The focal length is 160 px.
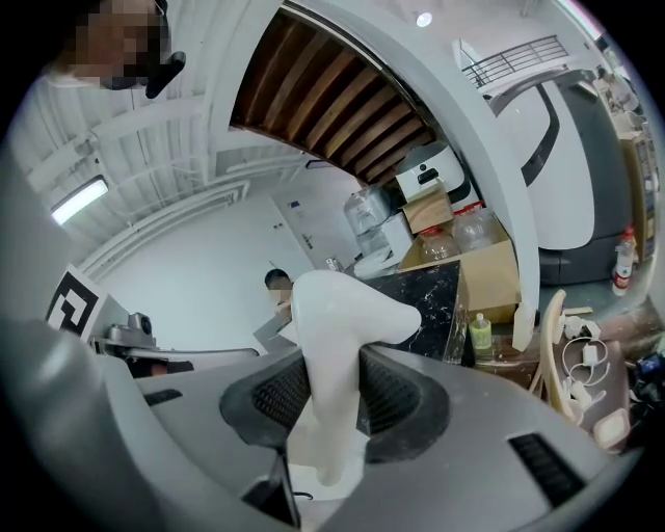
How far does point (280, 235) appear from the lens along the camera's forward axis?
2.69 meters

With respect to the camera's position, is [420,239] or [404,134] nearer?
[420,239]

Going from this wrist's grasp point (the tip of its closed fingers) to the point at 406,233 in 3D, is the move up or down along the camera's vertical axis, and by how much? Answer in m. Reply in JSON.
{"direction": "up", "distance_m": 0.314}

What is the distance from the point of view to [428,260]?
0.95 m

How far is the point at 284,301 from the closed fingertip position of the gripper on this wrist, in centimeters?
120.1

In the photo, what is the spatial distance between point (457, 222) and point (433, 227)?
161mm

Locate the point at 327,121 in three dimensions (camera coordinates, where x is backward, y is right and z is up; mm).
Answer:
(-1377, -91, 1636)

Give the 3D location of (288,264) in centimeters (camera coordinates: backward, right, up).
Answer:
(-268.5, -83.4, 5.8)

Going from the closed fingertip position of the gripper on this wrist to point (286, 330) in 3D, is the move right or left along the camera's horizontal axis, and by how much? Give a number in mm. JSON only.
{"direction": "left", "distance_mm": 227}

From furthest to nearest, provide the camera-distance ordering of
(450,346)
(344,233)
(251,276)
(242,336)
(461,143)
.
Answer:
(344,233) > (251,276) > (242,336) > (461,143) > (450,346)

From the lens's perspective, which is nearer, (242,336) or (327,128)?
(327,128)

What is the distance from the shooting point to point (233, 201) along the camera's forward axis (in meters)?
2.24

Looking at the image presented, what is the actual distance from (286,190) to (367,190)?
2.07 meters

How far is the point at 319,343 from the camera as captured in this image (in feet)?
0.28

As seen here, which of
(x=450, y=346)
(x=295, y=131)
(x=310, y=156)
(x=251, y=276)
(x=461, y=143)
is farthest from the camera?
(x=310, y=156)

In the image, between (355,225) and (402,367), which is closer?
(402,367)

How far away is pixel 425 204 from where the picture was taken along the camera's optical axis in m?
0.95

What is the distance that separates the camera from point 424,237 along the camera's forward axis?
3.436 feet

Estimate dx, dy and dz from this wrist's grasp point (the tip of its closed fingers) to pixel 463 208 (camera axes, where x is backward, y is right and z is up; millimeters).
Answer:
(-665, 787, 416)

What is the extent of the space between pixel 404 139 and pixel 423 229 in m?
1.54

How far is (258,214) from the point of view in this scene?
2501 millimetres

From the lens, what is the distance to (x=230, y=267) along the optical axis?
2.09 meters

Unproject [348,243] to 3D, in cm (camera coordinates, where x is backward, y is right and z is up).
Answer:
(-366.1, 29.6, 56.7)

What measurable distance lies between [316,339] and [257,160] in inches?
104.76

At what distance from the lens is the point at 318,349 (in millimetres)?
85

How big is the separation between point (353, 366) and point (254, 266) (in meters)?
2.58

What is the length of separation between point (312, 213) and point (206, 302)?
252.3cm
